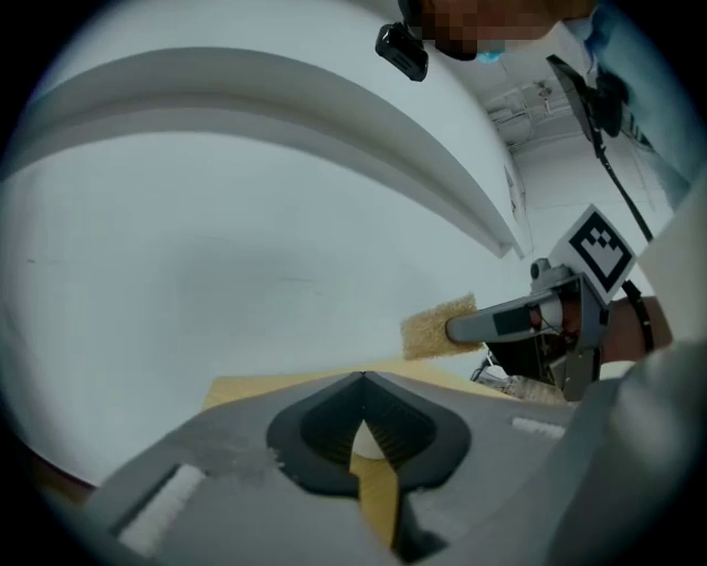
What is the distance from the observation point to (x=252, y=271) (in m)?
0.335

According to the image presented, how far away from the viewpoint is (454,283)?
2.428 feet

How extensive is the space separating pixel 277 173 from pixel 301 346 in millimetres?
437

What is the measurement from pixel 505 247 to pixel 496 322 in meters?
1.568

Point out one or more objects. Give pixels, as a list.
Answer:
- cup (366,439)

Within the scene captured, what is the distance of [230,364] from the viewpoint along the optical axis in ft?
1.040

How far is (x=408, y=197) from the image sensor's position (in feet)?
1.784

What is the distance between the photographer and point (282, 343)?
0.380 meters

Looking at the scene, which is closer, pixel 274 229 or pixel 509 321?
pixel 509 321

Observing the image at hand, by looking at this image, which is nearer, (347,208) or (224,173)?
(224,173)

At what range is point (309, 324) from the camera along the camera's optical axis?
0.413 meters

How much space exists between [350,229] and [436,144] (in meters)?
0.419

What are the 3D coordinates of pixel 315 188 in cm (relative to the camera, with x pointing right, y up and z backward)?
(-10.4, 24.7, -38.5)

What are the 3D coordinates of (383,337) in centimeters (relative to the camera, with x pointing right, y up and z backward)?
(9.2, -17.7, -54.2)

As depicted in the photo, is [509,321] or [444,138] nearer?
[509,321]

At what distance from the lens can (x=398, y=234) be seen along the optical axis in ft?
1.748

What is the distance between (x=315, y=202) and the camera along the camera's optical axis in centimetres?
39.0

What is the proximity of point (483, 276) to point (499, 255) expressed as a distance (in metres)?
0.437
